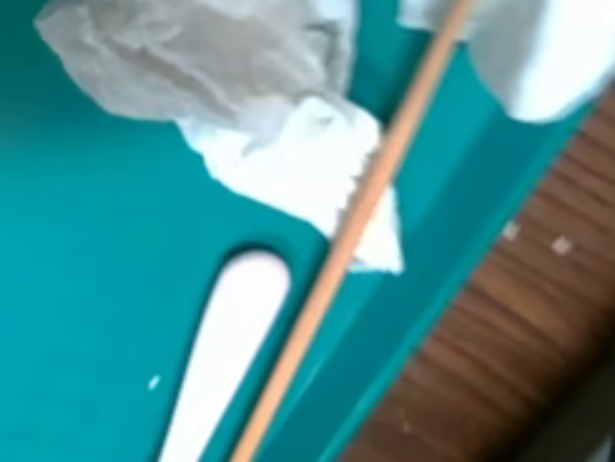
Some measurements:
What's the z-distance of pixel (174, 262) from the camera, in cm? 24.0 cm
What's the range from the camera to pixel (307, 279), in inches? 9.9 in
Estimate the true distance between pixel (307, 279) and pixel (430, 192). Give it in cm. 4.6 cm
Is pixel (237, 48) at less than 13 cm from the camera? No
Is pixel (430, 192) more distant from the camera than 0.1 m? Yes
